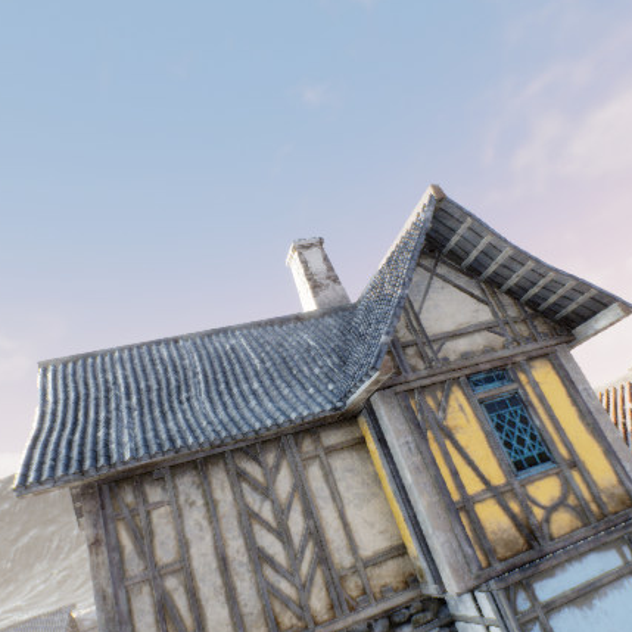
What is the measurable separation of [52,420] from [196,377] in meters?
2.60

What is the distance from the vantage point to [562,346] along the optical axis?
911 centimetres

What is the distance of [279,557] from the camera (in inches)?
270

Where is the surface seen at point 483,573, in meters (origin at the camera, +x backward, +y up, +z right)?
(-6.60, -3.62, 2.32)

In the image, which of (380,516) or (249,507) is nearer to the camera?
(249,507)

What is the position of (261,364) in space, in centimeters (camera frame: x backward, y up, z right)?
(-936, -102, -112)

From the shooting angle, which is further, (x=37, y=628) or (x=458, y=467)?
(x=37, y=628)

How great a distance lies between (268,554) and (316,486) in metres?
1.25

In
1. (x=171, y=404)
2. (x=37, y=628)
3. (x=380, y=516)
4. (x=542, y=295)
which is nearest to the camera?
(x=380, y=516)

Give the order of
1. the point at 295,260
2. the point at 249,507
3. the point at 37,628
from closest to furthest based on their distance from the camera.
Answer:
the point at 249,507, the point at 295,260, the point at 37,628

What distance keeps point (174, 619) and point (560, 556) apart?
5.54 meters

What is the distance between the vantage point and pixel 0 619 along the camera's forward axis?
228ft

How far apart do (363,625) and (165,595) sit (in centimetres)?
313

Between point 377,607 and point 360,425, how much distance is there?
275cm

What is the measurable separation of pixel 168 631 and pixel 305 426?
3.51 meters

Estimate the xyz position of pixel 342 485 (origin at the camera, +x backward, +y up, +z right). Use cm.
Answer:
(-764, -281, 41)

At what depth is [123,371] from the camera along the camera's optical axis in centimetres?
903

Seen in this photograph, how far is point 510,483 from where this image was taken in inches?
292

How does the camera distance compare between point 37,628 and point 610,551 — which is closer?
point 610,551

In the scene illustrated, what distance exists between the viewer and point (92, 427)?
7239mm

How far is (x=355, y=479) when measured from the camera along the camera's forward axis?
25.4 ft

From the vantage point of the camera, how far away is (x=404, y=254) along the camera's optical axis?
27.7 ft

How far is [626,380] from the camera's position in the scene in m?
11.7
